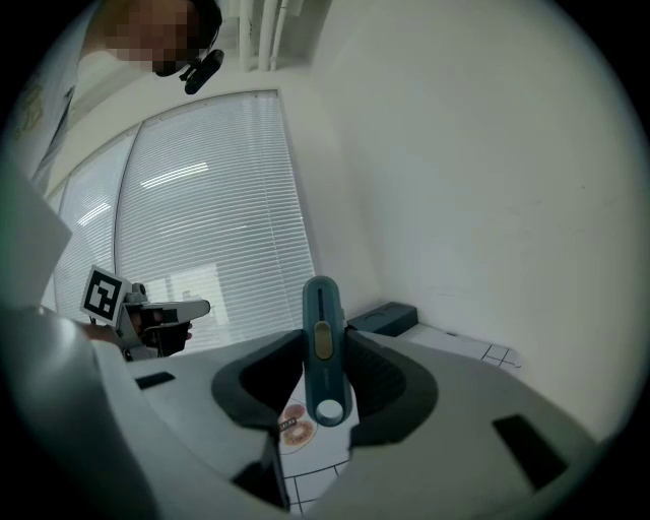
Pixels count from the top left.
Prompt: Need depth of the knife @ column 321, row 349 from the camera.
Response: Approx. 94 millimetres

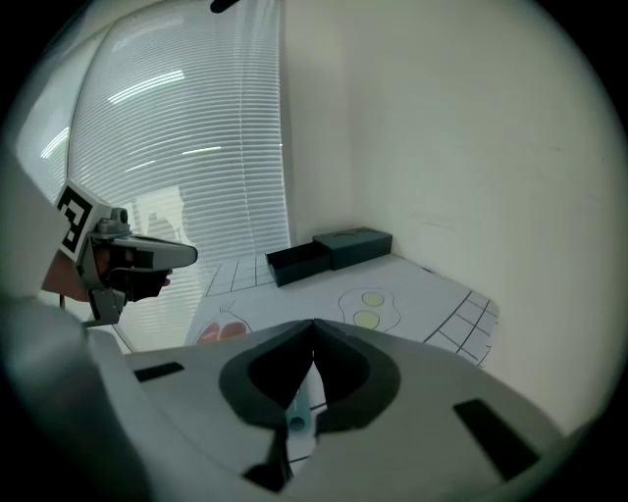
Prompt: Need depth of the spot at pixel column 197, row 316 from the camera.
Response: Approx. 259 millimetres

